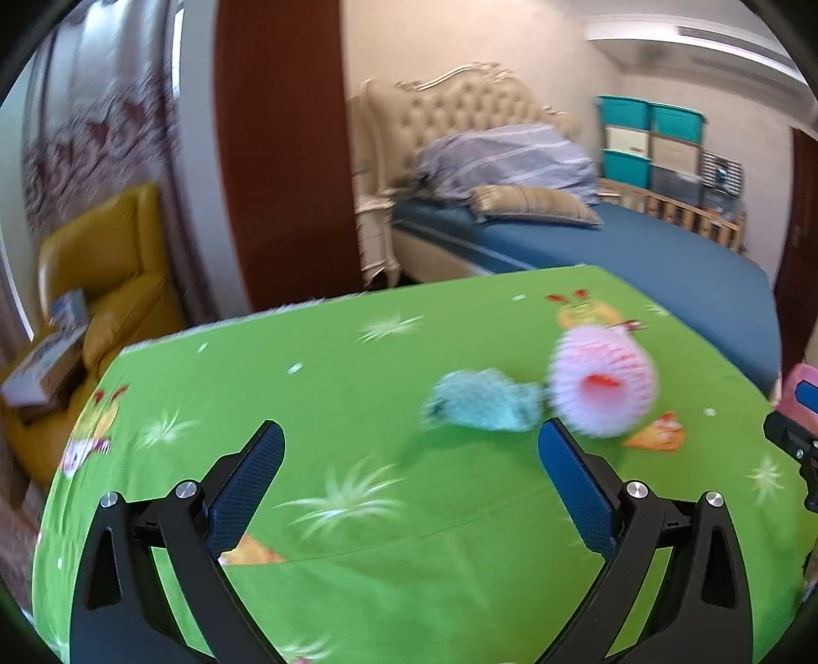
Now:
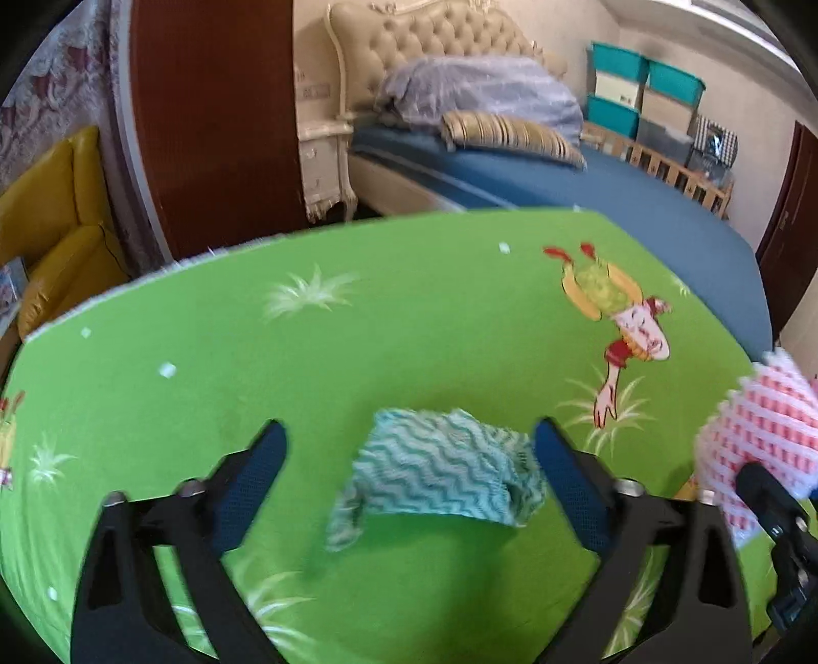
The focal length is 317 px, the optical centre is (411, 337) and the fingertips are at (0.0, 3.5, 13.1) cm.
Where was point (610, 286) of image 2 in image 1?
[594, 316]
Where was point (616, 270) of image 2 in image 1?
[604, 305]
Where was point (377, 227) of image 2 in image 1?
[425, 286]
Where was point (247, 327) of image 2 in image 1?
[351, 344]
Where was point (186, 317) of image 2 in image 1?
[301, 340]
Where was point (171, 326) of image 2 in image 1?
[289, 344]
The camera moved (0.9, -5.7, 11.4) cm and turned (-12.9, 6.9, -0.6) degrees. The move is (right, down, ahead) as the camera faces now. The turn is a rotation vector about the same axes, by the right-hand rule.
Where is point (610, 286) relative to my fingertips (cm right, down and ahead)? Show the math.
Match in image 1: (594, 316)
Lens distortion: significant, but it mostly cancels in the depth
With the camera's turn undone = (594, 316) rotated by (12.9, -6.9, 0.6) degrees = (553, 247)
Shift in x = 553 − 610 = -57 px
Pixels from centre = 553 − 411 = 142 px
Depth = (focal length × move right − pixels from centre × move ahead) ÷ shift = (317 × 0.9 − 142 × 11.4) ÷ (-57) = (285.3 − 1618.8) ÷ (-57) = -1333.5 ÷ (-57) = 23.4 cm
Right of the camera ≈ 17.3 cm
Down from the camera ≈ -4.5 cm
From the fingertips = (right, down, depth) − fingertips = (17.3, -4.5, 23.4) − (0.0, 3.5, 13.1) = (17.3, -8.0, 10.3) cm
Between the fingers? no
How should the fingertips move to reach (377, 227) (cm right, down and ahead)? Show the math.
Match in image 1: (425, 286)
Lens distortion: too large to triangulate
Depth ≈ 27.9 cm
Right of the camera ≈ -3.2 cm
Down from the camera ≈ -10.2 cm
From the fingertips = (right, down, depth) − fingertips = (-3.2, -10.2, 27.9) − (0.0, 3.5, 13.1) = (-3.2, -13.7, 14.8) cm
Between the fingers? no
